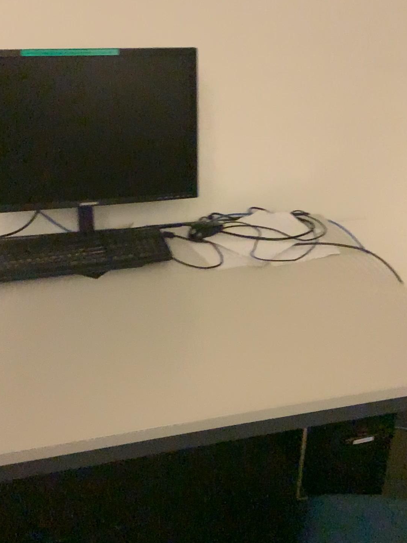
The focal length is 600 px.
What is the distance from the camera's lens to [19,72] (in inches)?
50.9

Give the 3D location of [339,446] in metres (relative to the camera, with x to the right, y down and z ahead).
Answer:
(0.39, 0.50, 1.74)

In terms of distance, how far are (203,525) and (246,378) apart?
77 centimetres

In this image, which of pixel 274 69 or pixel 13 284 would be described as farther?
pixel 274 69

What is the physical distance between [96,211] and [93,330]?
60cm

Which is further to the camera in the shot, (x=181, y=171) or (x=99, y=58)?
(x=181, y=171)

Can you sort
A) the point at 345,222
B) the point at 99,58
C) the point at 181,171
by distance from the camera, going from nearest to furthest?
the point at 99,58, the point at 181,171, the point at 345,222

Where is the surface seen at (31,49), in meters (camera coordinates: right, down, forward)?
(-0.41, -0.52, 1.40)

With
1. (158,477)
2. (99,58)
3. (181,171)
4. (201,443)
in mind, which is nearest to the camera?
(201,443)

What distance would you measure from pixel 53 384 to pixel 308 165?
3.72ft

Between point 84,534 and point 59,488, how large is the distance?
18 centimetres

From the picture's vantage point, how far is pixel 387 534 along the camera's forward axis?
1.07 m

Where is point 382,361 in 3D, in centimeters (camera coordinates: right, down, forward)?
(35, 17, 118)

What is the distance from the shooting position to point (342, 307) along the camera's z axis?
1361 millimetres

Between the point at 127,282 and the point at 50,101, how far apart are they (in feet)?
1.48

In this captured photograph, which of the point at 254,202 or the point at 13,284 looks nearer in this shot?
the point at 13,284

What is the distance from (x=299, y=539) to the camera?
1.07m

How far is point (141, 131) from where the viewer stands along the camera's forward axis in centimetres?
143

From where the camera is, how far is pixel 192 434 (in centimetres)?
103

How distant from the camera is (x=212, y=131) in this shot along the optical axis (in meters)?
1.75

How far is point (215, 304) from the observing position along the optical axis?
53.4 inches

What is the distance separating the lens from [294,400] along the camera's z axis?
3.54ft

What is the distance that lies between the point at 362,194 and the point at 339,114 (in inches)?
11.7
